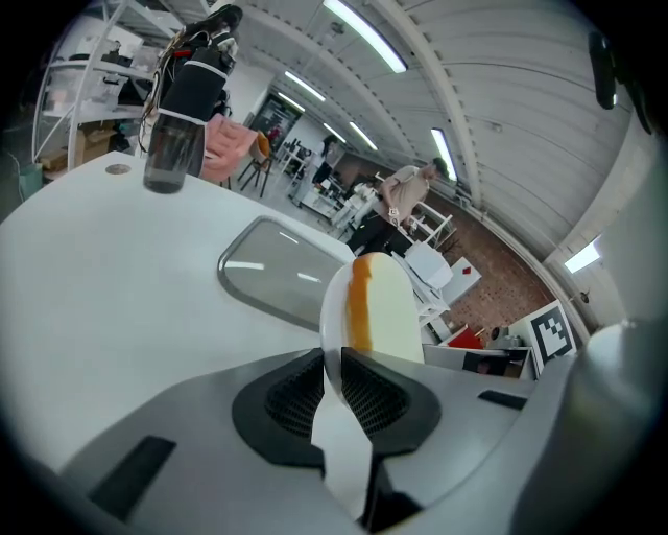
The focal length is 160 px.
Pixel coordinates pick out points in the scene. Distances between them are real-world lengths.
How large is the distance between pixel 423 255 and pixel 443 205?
10.944ft

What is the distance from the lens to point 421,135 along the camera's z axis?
258.3cm

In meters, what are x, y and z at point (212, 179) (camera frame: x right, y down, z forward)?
(-1.354, -0.990, 1.377)

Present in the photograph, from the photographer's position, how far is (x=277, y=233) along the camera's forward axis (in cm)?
34.7

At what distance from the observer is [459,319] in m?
2.751

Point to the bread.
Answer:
[392, 308]

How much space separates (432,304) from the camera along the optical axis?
104.7 cm

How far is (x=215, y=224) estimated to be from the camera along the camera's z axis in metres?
0.240

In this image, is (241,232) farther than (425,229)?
No

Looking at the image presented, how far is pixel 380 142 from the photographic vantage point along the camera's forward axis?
422.3cm

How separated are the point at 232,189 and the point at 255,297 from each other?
2.492 meters

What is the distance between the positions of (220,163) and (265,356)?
204.8 cm

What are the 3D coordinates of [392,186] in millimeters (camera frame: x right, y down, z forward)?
(644, -874, 1536)

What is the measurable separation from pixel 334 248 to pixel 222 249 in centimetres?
34.8

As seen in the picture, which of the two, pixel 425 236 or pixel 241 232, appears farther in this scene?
pixel 425 236

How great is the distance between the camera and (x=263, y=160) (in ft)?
6.355

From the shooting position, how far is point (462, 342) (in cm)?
221.1

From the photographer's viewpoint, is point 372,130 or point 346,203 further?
point 372,130
